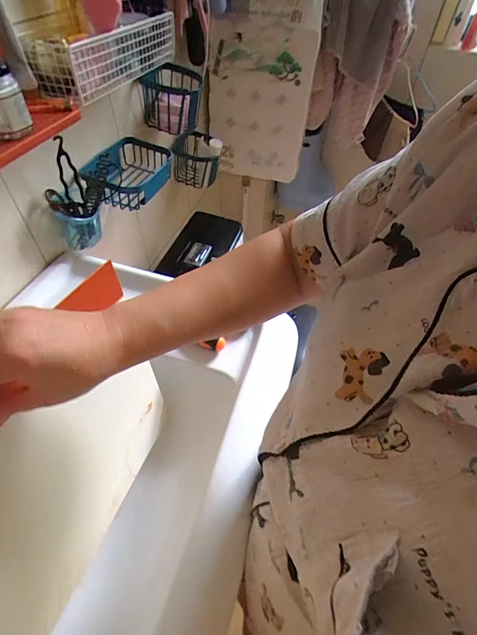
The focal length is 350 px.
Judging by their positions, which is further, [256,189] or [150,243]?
[256,189]

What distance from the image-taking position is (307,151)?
1.304 metres

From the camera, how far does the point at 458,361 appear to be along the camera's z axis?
18.5cm

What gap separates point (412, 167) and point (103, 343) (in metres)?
0.260

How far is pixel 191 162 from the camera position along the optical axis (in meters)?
0.988

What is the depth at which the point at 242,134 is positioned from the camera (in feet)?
3.449

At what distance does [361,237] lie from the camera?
29.0 cm

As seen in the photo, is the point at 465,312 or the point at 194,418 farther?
the point at 194,418

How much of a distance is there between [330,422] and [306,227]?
0.181 metres

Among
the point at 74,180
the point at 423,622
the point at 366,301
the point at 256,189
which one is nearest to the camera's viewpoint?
the point at 423,622

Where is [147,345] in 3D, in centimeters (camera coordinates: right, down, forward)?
(-7.5, 2.2, 28.7)

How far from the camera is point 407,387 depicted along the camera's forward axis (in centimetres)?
19.2

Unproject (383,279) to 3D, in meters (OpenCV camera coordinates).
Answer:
(0.110, -0.029, 0.265)

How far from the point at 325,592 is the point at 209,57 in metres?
1.054

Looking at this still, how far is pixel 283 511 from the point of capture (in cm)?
25.6

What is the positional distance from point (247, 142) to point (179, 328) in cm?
95.3

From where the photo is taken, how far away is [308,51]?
868 millimetres

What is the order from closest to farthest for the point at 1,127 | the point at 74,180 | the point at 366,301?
the point at 366,301, the point at 1,127, the point at 74,180

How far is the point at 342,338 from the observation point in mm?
257

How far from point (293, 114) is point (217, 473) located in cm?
96.1

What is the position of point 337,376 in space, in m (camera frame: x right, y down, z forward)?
(0.069, 0.041, 0.245)

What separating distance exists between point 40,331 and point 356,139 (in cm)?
122.2

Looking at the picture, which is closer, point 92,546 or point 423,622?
point 423,622
